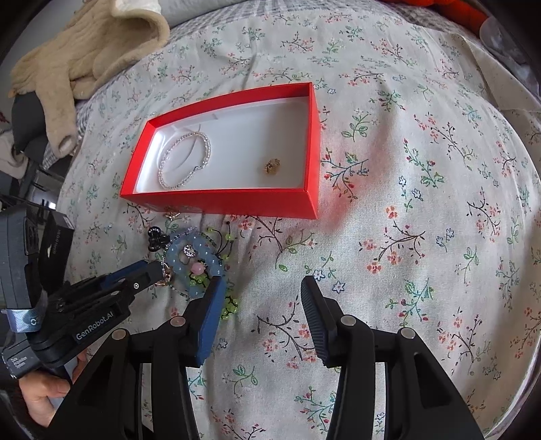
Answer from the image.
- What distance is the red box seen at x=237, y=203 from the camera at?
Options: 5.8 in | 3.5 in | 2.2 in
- 5.8 in
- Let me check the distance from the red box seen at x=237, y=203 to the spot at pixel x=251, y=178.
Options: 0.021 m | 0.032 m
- 0.021 m
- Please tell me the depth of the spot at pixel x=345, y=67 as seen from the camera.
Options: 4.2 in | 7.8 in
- 7.8 in
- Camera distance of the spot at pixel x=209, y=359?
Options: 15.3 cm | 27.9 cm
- 15.3 cm
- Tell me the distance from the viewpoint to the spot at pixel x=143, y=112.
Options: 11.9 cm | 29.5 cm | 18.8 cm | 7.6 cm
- 29.5 cm
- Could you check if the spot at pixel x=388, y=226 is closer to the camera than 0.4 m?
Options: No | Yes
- Yes
